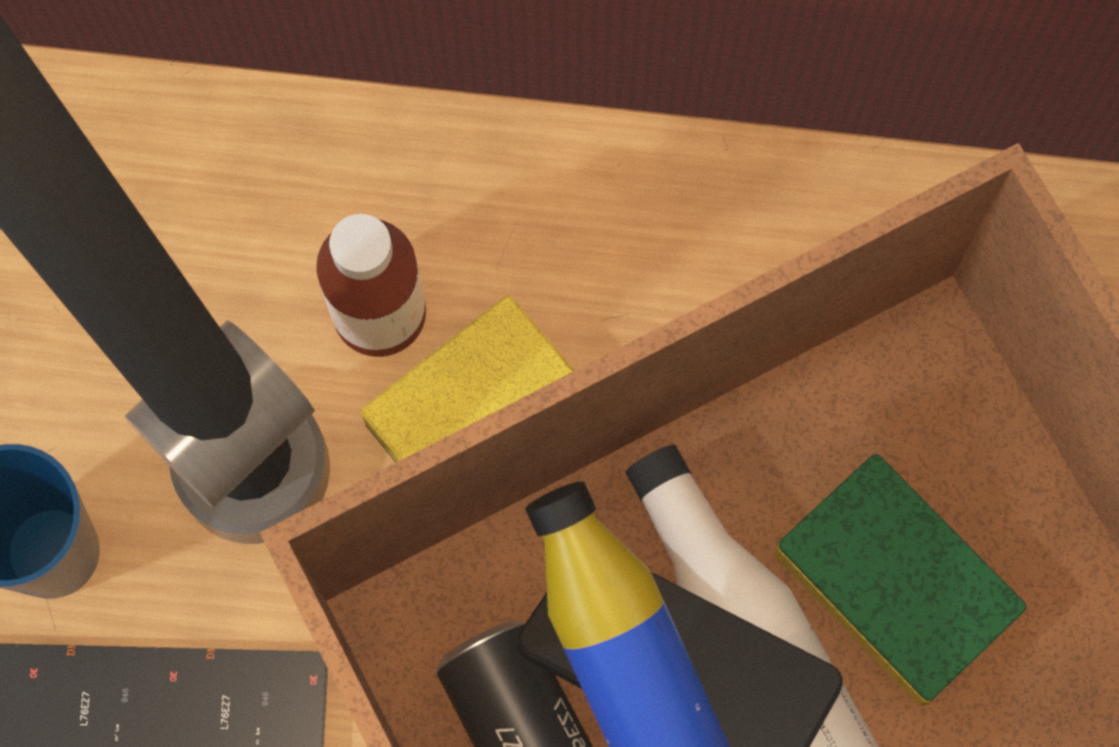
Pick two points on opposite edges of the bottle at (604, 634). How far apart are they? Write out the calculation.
Physical span ~ 5.0 cm
Endpoints: (566, 652), (665, 607)
Apparent span = sqrt((665 - 566)**2 + (652 - 607)**2) = 109 px
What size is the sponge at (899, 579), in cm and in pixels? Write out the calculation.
Physical span ~ 11.0 cm
Endpoints: (824, 500), (975, 658)
Apparent span = sqrt((975 - 824)**2 + (658 - 500)**2) = 219 px
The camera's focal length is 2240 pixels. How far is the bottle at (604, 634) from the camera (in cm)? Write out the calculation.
Depth = focal length * physical span / apparent span = 2240 * 5.0 / 109 = 102.8 cm
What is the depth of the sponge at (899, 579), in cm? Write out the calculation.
Depth = focal length * physical span / apparent span = 2240 * 11.0 / 219 = 112.5 cm
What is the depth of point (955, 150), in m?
1.24
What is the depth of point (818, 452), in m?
1.19
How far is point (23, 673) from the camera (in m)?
1.15
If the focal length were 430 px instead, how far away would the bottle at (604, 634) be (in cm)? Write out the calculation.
Depth = focal length * physical span / apparent span = 430 * 5.0 / 109 = 19.7 cm
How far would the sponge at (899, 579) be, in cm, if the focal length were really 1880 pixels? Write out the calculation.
Depth = focal length * physical span / apparent span = 1880 * 11.0 / 219 = 94.4 cm
